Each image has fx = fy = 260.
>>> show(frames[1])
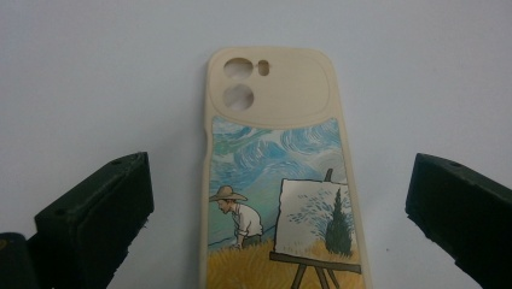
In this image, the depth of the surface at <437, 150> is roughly 17 cm.
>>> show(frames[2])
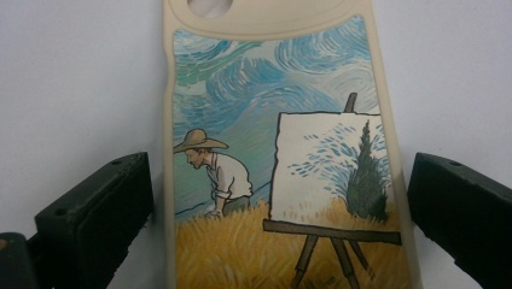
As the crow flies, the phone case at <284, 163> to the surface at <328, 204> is 2 cm.
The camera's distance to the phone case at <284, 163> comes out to 9 cm.
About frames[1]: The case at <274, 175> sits 14 cm from the camera.
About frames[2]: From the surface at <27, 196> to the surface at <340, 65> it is 13 cm.
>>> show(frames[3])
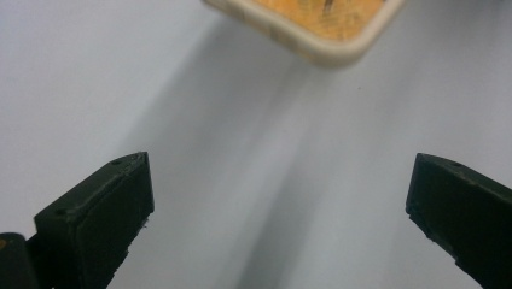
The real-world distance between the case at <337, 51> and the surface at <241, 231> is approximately 12 cm.
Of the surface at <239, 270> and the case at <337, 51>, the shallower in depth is the case at <337, 51>.
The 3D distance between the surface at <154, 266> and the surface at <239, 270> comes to 5 cm.
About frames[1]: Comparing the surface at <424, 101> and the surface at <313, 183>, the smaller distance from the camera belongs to the surface at <313, 183>.
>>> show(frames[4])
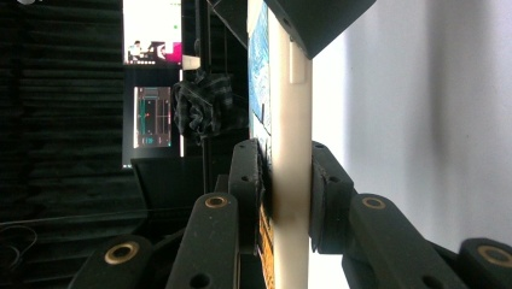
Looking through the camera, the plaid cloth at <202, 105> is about 97 cm away.
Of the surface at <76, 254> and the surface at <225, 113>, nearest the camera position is the surface at <225, 113>.
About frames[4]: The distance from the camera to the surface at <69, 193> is 159 cm.
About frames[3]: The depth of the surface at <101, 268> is 6 cm.
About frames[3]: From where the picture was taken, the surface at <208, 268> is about 16 cm away.
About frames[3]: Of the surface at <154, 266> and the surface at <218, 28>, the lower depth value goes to the surface at <154, 266>.
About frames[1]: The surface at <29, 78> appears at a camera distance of 16 cm.
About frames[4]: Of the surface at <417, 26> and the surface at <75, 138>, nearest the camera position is the surface at <417, 26>.
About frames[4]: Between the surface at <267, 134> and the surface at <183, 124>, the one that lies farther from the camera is the surface at <183, 124>.
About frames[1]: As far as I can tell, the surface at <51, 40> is 18 cm from the camera.
